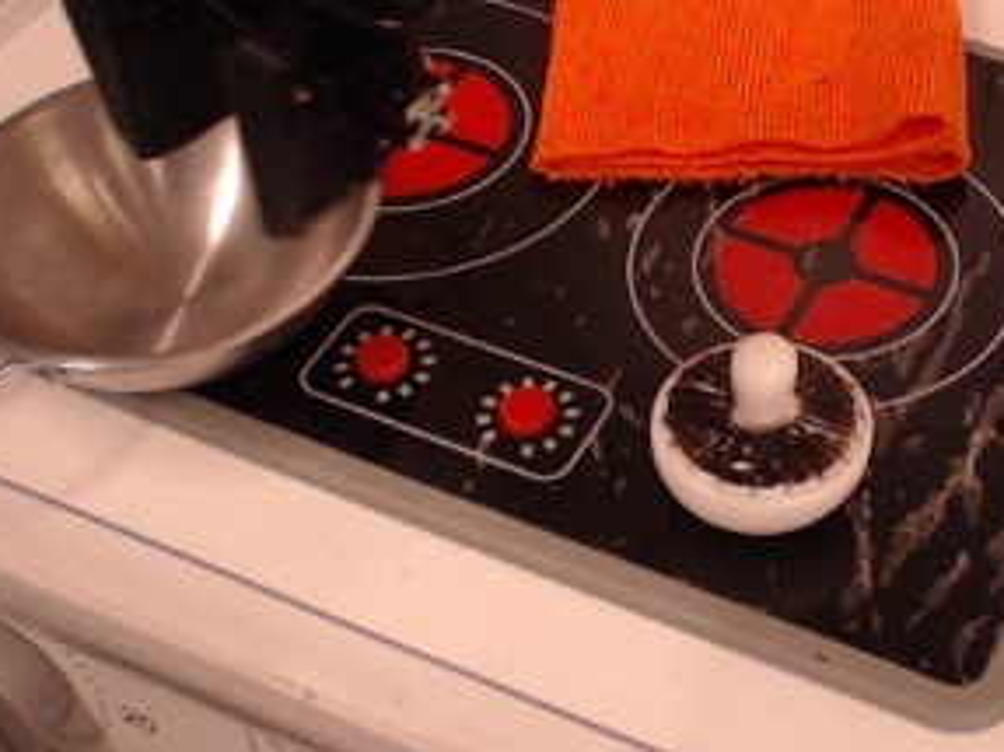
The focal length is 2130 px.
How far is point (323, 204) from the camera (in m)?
0.39
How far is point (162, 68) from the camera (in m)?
0.40
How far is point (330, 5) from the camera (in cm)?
35.5
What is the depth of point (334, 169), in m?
0.39
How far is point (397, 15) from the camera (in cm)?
33.9
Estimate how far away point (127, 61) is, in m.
0.39
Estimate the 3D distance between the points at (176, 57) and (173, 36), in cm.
0.5
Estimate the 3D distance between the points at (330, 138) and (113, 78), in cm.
4.4
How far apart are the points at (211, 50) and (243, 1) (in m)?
0.05
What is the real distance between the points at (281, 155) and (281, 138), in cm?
0.5
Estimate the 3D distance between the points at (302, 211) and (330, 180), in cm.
1.3
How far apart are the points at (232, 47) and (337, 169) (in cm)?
4.0
